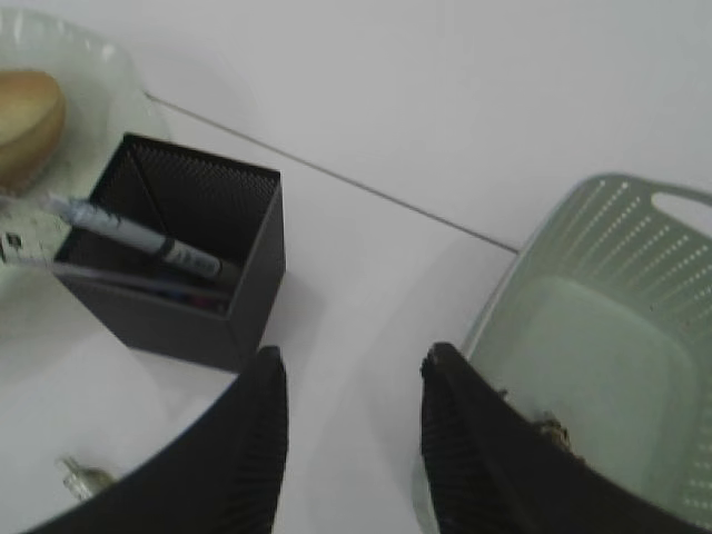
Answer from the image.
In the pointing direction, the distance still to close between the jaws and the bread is 22.6 cm.
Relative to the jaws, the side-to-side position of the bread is 17.8 cm to the left.
